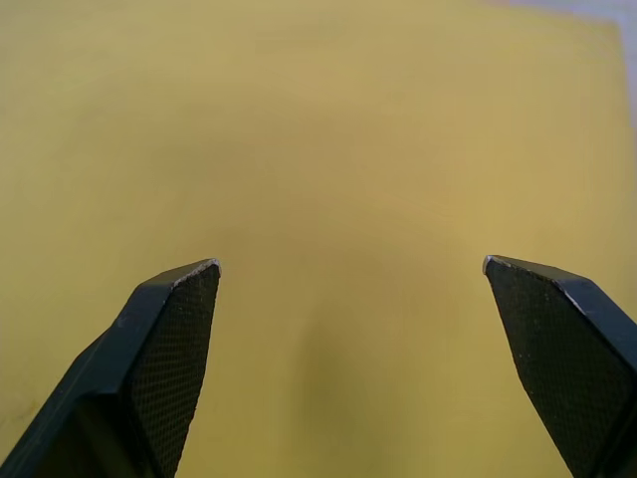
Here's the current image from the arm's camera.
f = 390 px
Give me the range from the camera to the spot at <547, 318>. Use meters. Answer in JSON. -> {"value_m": 0.075}
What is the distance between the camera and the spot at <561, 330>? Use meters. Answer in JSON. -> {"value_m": 0.071}
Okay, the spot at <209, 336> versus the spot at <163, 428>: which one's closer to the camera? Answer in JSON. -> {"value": "spot at <163, 428>"}
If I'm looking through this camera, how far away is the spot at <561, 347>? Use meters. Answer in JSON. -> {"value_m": 0.071}
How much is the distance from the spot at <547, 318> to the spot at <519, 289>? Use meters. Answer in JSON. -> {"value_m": 0.012}
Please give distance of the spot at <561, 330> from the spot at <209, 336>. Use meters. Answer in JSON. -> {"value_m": 0.075}
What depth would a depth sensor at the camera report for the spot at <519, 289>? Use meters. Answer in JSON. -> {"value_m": 0.086}
